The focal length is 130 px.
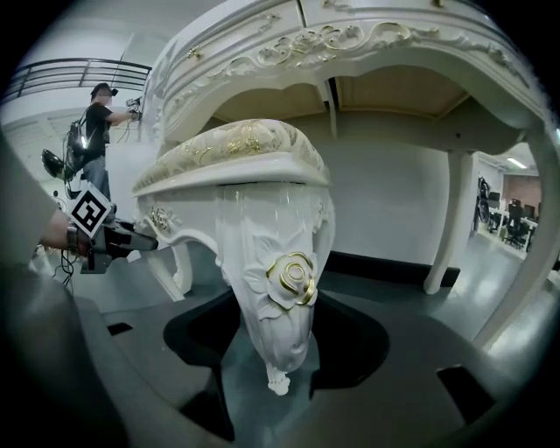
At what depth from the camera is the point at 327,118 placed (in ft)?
1.21

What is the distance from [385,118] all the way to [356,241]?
18.13 inches

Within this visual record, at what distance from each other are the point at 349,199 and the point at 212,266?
65.9 cm

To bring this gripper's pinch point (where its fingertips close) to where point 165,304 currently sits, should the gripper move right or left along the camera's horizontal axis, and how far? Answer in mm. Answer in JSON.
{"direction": "left", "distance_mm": 434}

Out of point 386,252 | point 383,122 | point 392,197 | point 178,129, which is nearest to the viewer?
point 178,129

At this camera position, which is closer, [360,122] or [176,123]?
[176,123]

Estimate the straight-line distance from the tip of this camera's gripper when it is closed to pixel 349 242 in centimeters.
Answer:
50.6

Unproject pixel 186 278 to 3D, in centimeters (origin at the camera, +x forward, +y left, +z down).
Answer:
(41.2, 33.8, 19.7)

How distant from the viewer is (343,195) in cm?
46.3

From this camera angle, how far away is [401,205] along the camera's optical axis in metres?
0.37

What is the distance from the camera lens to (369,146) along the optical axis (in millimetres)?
355

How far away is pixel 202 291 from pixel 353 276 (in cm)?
63.4

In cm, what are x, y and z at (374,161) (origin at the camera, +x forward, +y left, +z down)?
(36.9, -32.2, -21.6)

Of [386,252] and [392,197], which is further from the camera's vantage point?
[386,252]

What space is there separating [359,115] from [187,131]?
0.48 meters

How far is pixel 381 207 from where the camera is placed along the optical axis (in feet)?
1.34

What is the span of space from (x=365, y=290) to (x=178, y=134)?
2.371ft

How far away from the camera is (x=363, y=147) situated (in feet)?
1.20

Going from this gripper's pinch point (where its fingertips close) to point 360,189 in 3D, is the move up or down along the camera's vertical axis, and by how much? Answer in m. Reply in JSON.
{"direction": "up", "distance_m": 0.182}

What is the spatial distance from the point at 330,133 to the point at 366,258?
0.51m

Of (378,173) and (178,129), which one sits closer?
(178,129)

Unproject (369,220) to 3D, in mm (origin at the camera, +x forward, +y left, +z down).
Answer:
(443, -342, -19)

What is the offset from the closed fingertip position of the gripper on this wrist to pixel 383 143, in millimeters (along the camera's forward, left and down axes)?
(220, -349, -322)

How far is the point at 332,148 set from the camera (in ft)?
1.36

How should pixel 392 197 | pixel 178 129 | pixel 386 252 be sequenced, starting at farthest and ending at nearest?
pixel 386 252
pixel 392 197
pixel 178 129

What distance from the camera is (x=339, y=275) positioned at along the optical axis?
1.784 feet

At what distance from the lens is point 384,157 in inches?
13.61
